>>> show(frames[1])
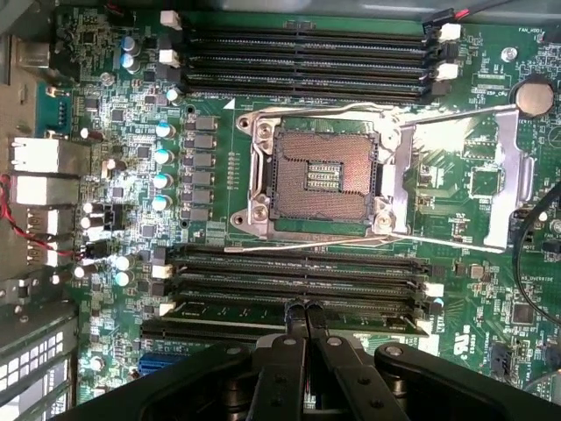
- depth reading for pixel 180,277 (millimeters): 198
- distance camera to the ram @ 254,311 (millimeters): 190
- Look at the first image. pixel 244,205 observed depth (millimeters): 200
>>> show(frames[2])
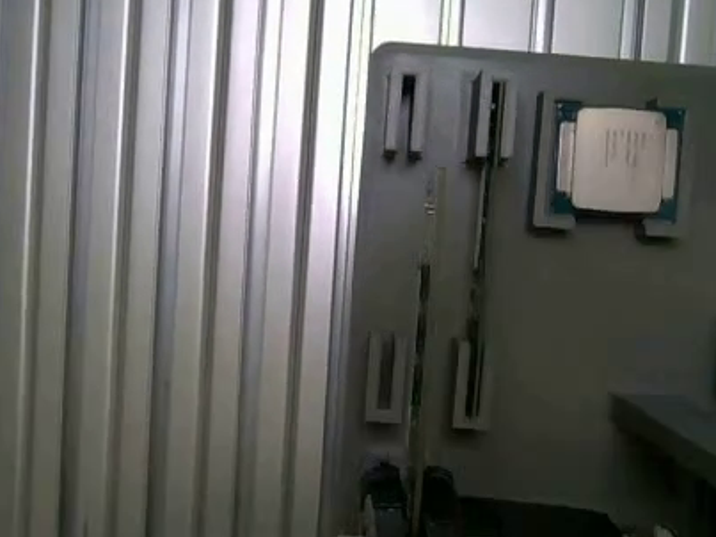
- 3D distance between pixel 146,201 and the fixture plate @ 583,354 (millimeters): 203
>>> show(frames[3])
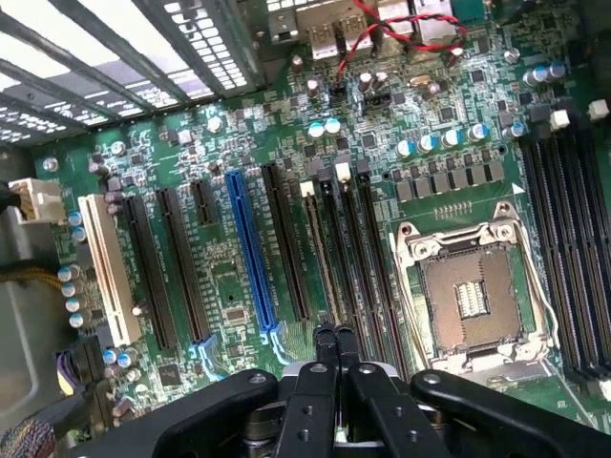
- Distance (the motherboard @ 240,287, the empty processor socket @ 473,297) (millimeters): 134
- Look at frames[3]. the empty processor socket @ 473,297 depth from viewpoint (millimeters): 214
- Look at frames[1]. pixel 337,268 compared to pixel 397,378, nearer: pixel 397,378
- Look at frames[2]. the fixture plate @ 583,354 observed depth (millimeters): 303
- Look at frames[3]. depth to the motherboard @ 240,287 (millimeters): 219
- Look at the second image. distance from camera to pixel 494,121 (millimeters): 280
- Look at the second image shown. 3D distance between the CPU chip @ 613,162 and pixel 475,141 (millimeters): 58
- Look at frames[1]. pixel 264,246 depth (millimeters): 200
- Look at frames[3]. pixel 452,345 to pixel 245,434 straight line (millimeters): 154
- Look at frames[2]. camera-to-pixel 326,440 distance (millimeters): 312
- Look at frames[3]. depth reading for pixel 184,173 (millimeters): 216
